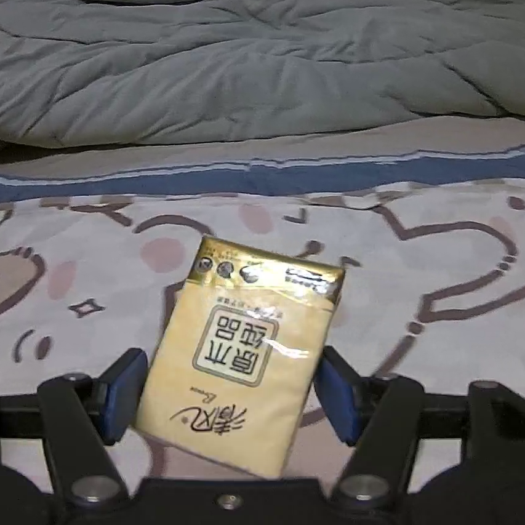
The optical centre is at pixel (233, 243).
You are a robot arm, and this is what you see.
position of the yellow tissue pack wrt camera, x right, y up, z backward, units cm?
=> (0.1, -3.3, -12.7)
